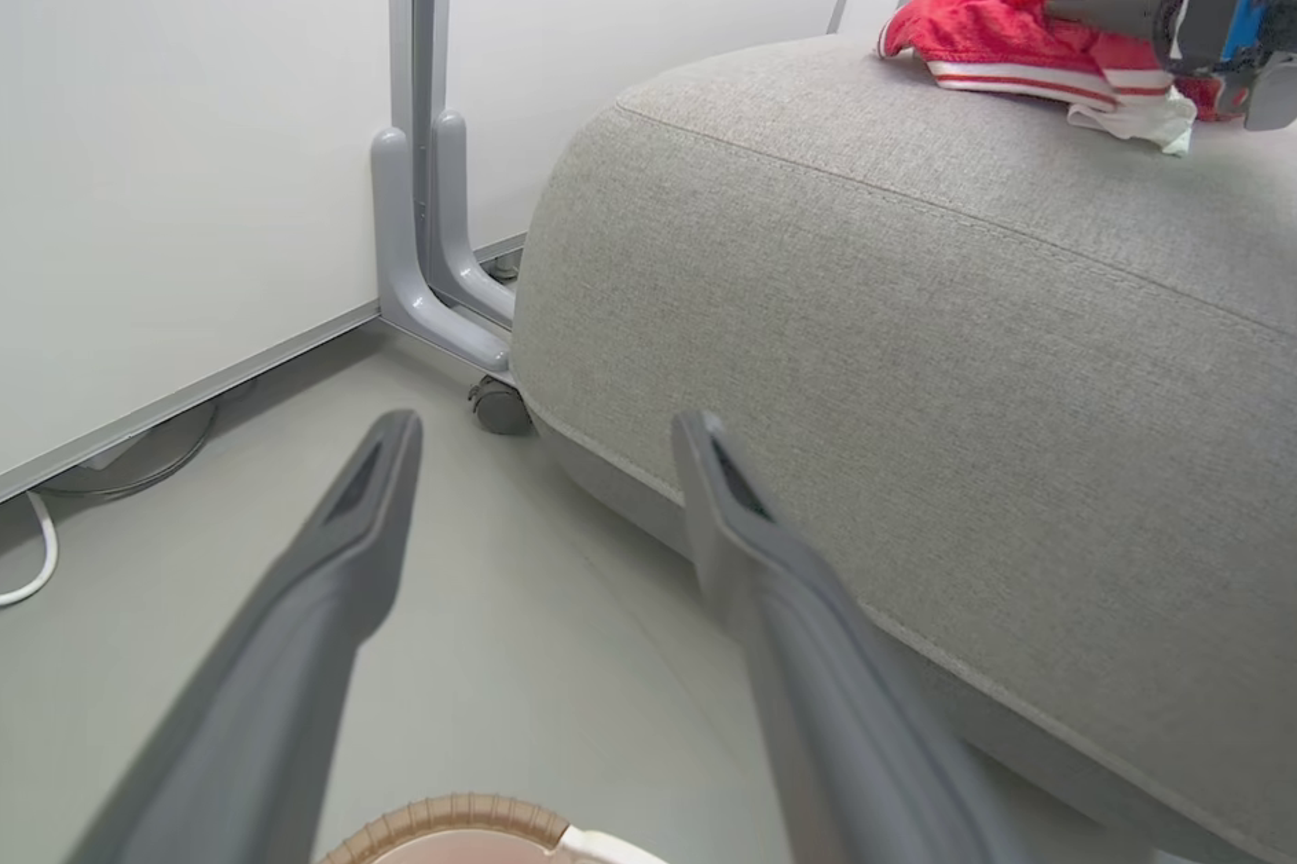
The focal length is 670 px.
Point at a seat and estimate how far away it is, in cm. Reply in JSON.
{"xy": [999, 365], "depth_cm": 28.7}
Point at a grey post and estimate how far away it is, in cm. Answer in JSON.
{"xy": [407, 180], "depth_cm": 61.1}
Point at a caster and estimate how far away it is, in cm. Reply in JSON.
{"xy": [498, 405], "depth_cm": 63.9}
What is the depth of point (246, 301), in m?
0.535
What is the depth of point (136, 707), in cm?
40.5
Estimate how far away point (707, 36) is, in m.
0.963
